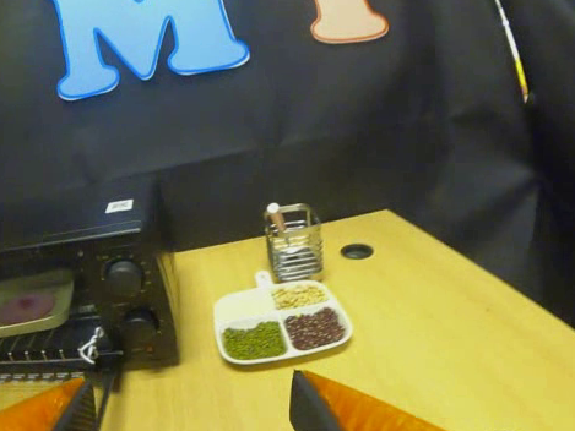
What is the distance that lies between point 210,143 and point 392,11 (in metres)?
0.470

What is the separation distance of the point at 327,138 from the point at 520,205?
504mm

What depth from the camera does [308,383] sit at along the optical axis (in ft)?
0.448

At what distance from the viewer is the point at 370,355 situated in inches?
15.77

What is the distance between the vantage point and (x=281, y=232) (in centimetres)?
51.8

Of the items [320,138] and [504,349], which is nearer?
[504,349]

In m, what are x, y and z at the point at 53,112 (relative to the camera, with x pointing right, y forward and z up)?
(-0.366, 0.529, 0.195)

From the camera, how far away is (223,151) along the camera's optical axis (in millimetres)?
635

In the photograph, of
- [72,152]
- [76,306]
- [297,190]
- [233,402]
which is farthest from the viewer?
[297,190]

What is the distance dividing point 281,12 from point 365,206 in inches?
16.75

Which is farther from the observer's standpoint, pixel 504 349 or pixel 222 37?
pixel 222 37

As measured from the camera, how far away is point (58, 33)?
49.6cm

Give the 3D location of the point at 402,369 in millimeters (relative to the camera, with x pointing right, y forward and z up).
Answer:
(130, 374, -177)

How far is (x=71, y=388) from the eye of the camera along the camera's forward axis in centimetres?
12.0

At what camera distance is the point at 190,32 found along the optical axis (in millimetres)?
564

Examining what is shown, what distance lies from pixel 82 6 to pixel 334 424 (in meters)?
0.692

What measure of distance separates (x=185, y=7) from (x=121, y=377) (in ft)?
2.051

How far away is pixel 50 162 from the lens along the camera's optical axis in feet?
1.806

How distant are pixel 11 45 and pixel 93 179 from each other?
12.14 inches

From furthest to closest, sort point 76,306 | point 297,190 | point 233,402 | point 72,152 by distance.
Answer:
point 297,190, point 72,152, point 76,306, point 233,402

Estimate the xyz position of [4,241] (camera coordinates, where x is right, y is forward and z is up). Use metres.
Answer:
(-0.301, 0.342, -0.033)

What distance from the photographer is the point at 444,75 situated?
2.331ft
